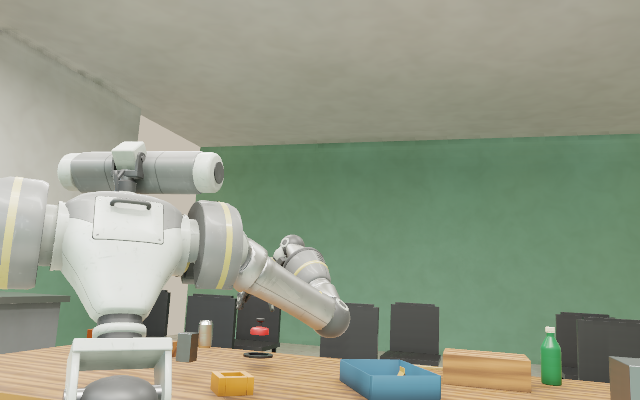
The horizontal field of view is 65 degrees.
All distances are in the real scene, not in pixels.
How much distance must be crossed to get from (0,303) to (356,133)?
20.102 ft

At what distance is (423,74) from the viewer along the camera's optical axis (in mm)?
6106

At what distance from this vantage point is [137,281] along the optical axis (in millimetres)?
880

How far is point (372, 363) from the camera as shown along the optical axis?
1720 millimetres

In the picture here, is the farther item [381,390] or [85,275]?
[381,390]

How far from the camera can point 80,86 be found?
663.2 cm

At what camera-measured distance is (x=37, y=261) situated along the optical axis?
838mm

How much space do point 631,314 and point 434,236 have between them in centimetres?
306.6

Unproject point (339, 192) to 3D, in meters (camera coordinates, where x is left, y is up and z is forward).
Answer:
(-0.349, 0.134, 9.063)

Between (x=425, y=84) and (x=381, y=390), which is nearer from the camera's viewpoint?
(x=381, y=390)

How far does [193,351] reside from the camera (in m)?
1.647

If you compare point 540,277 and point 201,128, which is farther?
point 201,128

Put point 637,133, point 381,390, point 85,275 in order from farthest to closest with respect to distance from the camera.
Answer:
point 637,133
point 381,390
point 85,275

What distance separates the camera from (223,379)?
1.381m

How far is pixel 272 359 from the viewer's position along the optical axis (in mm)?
2074

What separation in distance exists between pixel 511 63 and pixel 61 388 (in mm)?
5569

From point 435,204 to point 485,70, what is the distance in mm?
3090

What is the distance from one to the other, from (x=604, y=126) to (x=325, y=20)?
505.5 centimetres

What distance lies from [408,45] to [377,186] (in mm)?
3770

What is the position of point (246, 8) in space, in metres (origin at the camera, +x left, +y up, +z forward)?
(0.699, 1.821, 4.817)

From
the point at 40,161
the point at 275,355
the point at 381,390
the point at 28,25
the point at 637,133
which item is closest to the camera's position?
the point at 381,390

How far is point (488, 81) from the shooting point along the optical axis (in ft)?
20.393

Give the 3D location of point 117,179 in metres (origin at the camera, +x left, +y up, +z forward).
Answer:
(0.396, 0.040, 0.990)
